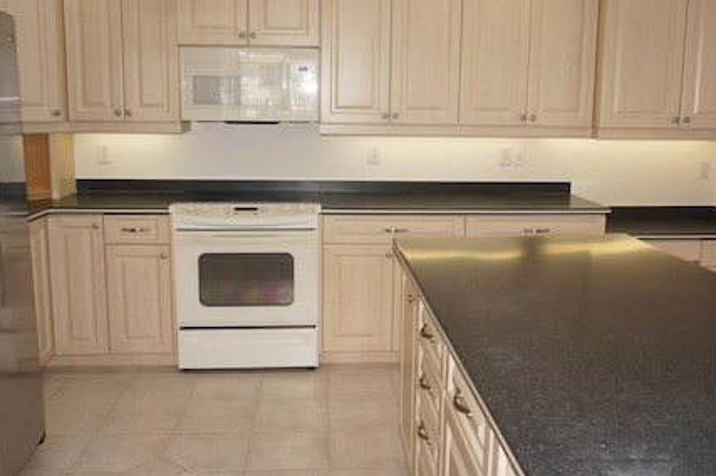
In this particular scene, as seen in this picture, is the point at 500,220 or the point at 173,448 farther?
the point at 500,220

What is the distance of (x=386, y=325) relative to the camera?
358cm

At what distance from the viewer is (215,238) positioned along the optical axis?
338cm

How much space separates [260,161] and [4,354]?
1975 millimetres

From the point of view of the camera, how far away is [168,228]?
341 cm

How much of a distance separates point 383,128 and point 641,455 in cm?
284

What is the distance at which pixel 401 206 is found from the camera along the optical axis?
11.4ft

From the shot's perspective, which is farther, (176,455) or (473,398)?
(176,455)

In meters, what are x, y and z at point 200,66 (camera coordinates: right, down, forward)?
(-0.85, -0.93, 3.44)

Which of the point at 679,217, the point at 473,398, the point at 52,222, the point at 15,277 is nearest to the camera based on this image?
the point at 473,398

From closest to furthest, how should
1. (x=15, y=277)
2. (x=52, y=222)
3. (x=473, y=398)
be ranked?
1. (x=473, y=398)
2. (x=15, y=277)
3. (x=52, y=222)

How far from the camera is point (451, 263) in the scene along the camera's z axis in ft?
6.91

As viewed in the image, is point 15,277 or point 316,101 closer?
point 15,277

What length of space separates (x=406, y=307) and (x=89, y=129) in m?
2.23

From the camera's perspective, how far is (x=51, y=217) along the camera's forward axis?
3.36 metres

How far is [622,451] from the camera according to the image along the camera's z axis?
0.97 m

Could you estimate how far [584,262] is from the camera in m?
2.14

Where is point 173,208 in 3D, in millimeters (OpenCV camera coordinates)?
(-973, -157, 3374)

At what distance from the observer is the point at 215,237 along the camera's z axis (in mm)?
3383

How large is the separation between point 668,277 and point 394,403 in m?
1.61

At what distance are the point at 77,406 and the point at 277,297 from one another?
1.10 metres

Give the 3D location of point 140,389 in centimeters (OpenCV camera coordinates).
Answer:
(-113, 79, 334)

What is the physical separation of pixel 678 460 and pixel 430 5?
9.88ft
